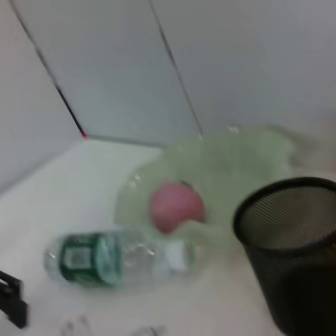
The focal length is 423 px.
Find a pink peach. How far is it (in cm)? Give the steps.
Position in the image: (178, 204)
Edges: (150, 214), (200, 196)
Size in the image = sqrt((200 - 150)**2 + (214 - 196)**2) = 53 px
True size ~ 6.3 cm
Depth = focal length * true size / size in the image = 423 * 6.3 / 53 = 50.3 cm
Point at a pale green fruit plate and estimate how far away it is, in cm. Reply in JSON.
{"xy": [229, 164], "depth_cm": 57.0}
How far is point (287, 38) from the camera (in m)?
0.438
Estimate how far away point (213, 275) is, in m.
0.433
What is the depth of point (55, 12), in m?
0.744
